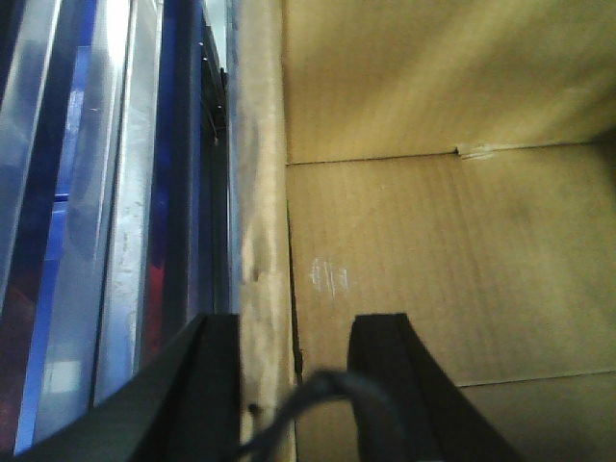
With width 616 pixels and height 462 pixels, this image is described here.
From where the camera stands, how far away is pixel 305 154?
316mm

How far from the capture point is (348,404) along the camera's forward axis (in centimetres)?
26.7

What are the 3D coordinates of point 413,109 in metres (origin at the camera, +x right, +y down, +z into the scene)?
(0.068, -0.059, 0.279)

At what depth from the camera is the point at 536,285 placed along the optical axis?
30.0 cm

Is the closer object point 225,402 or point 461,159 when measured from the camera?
point 225,402

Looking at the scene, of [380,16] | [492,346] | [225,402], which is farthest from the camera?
[492,346]

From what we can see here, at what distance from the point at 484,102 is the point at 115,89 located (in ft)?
0.808

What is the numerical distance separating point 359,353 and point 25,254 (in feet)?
0.808

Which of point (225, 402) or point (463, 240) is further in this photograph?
point (463, 240)

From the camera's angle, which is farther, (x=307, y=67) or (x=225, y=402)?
(x=307, y=67)

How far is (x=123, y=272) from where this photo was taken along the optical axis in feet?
0.896

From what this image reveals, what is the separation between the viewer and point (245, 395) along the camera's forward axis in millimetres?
88

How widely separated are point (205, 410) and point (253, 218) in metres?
0.040

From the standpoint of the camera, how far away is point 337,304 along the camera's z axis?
289 millimetres

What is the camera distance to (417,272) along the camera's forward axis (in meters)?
0.297

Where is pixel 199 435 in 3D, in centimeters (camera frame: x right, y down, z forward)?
(-1.5, 3.5, 7.5)

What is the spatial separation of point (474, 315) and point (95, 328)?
22.0 cm

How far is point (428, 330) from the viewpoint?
28.3 cm

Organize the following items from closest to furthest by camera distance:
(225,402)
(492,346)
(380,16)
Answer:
1. (225,402)
2. (380,16)
3. (492,346)

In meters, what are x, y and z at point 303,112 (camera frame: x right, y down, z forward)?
(0.004, -0.056, 0.273)

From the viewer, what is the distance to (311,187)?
0.322 metres

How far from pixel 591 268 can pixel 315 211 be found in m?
0.178
